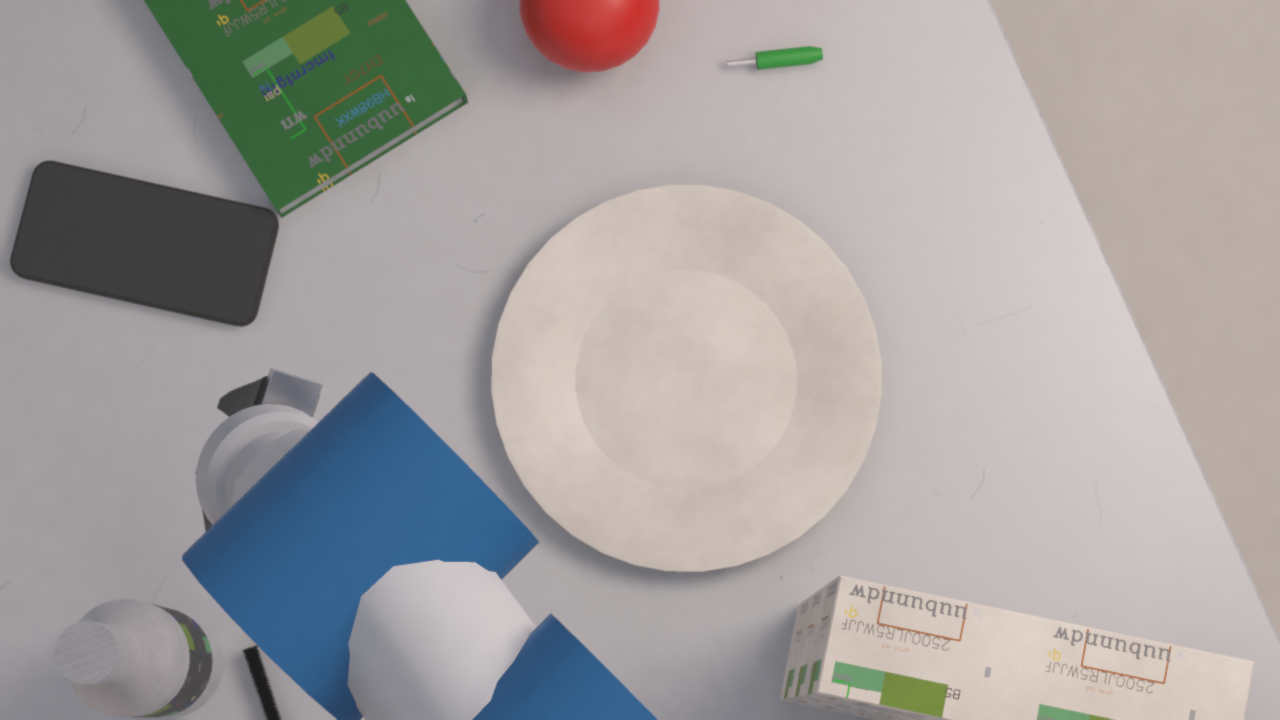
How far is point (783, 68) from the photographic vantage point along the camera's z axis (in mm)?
1515

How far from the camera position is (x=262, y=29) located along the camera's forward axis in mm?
1495

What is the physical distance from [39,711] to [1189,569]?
0.66m

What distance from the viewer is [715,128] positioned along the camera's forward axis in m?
1.51

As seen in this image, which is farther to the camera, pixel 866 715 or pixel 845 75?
pixel 845 75

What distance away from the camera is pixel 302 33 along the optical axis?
149.5 centimetres

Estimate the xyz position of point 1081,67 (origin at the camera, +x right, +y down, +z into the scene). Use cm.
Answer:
(37.0, -24.5, 217.6)

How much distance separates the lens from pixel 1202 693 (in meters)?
1.18

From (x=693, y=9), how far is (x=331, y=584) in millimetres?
656

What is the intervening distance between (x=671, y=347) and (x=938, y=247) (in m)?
0.17

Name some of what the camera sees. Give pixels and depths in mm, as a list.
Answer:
- plate [686, 378]: 1485 mm
- plug [781, 58]: 1505 mm

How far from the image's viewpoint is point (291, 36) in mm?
1494

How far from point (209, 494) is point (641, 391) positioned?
42.5 cm

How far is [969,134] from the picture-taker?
4.954ft

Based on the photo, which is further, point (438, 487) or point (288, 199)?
point (288, 199)

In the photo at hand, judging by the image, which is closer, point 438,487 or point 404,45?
point 438,487

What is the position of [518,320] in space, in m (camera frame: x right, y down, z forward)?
(-0.069, -0.022, 1.478)

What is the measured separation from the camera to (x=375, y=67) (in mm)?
1492
